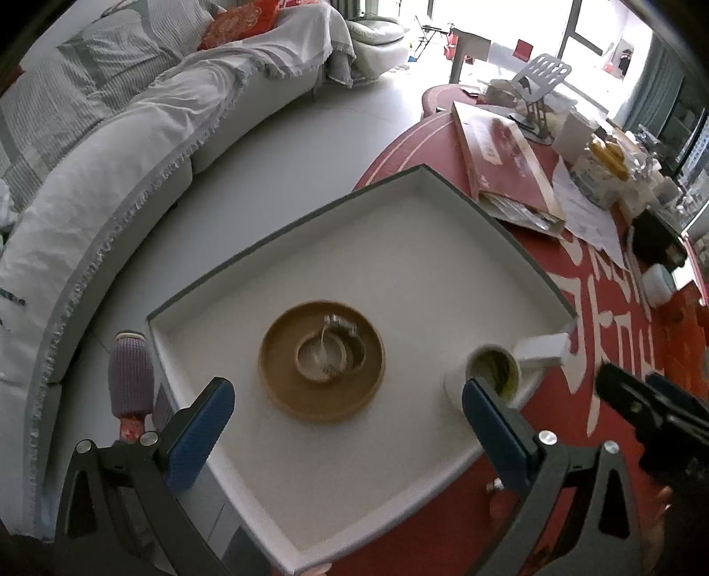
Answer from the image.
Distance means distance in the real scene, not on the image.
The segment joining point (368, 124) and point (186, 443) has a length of fifty-five inches.
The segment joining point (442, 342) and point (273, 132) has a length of fifty inches.
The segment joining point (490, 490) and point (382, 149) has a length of forty-six inches.
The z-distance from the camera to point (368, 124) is forty-four inches.
